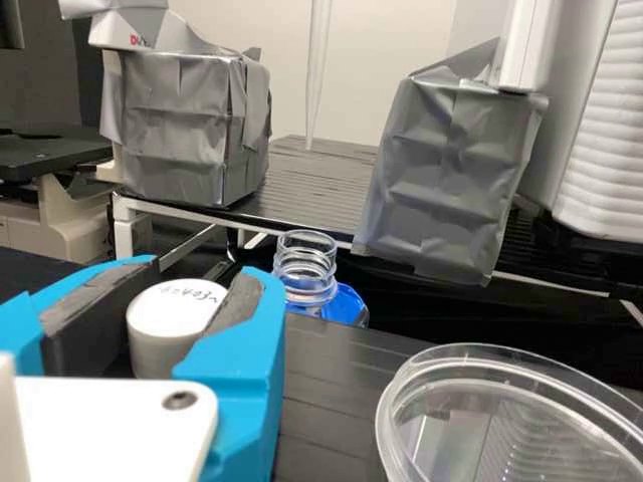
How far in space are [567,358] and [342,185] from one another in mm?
324

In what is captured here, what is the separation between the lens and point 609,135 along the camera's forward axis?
239 mm

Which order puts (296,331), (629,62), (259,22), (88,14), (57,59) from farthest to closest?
1. (57,59)
2. (259,22)
3. (88,14)
4. (629,62)
5. (296,331)

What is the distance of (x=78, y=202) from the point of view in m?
0.408

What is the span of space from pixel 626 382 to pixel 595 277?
25.3 cm

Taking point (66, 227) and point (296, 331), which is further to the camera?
point (66, 227)

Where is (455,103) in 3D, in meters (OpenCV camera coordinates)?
(0.080, -0.082, 0.262)

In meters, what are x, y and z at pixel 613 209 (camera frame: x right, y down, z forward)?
(0.160, -0.018, 0.243)

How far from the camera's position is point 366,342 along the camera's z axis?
7.93 inches

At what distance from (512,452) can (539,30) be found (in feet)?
0.700

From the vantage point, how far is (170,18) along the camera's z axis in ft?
1.148

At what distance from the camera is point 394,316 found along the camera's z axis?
530 millimetres

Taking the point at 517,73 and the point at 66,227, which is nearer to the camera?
the point at 517,73

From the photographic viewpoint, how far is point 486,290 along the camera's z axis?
0.602m

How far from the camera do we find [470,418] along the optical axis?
0.530 ft

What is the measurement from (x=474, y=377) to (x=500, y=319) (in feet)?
1.369

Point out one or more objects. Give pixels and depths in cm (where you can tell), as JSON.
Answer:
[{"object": "bottle", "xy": [303, 259], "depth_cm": 24.8}, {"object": "white cap", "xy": [179, 319]}]

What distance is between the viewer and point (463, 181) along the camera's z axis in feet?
0.907
